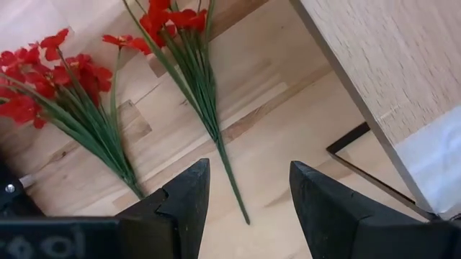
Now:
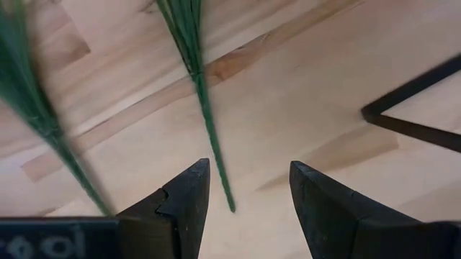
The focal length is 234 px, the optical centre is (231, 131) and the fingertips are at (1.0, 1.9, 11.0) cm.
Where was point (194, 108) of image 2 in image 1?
[217, 158]
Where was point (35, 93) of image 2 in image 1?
[122, 156]
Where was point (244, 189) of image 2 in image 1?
[255, 207]
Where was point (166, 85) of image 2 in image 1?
[198, 145]
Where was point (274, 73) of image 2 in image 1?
[265, 131]
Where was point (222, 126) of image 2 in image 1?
[235, 168]
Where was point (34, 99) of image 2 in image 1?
[122, 160]
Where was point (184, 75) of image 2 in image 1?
[209, 138]
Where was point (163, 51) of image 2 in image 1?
[194, 125]
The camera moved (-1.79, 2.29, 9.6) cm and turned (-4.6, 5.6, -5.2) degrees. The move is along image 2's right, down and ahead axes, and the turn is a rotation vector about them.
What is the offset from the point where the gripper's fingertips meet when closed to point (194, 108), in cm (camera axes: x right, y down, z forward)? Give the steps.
In image 1: (217, 158)
Lens distortion: small
With the camera's turn undone = (217, 158) rotated by (4.6, -5.6, 5.2) degrees = (192, 137)
Parallax in y = 137 - 108 = 29 px
Pixels from centre = 137 - 131 = 6 px
Depth = (focal length · move down - pixels from centre · move ahead) / parallax = (234 · 2.29 - 6 · 9.6) / 29 = (535.86 - 57.6) / 29 = 478.26 / 29 = 16.5 cm
Right of the camera = (x - centre x) · depth / focal length = (194 - 231) · 16.5 / 234 = -2.6 cm
Down from the camera = (y - centre y) · depth / focal length = (108 - 131) · 16.5 / 234 = -1.6 cm
Offset = (right, down, depth) - fingertips = (-2.6, -1.6, 16.5) - (1.0, 1.9, 11.0) = (-3.6, -3.5, 5.5) cm
Would closing now pinch that exact spot? no
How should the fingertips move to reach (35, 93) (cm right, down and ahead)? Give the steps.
In image 1: (122, 156)
Lens distortion: small
With the camera's turn undone = (122, 156) rotated by (4.6, -5.6, 5.2) degrees = (92, 126)
Parallax in x = 92 - 35 = 57 px
Pixels from centre = 92 - 231 = -139 px
Depth = (focal length · move right - pixels from centre · move ahead) / parallax = (234 · (-1.79) - (-139) · 9.6) / 57 = (-418.86 - (-1334.4)) / 57 = 915.54 / 57 = 16.1 cm
Right of the camera ≈ -13.7 cm
Down from the camera ≈ -2.7 cm
Offset = (right, down, depth) - fingertips = (-13.7, -2.7, 16.1) - (1.0, 1.9, 11.0) = (-14.7, -4.6, 5.1) cm
Would closing now pinch that exact spot? no
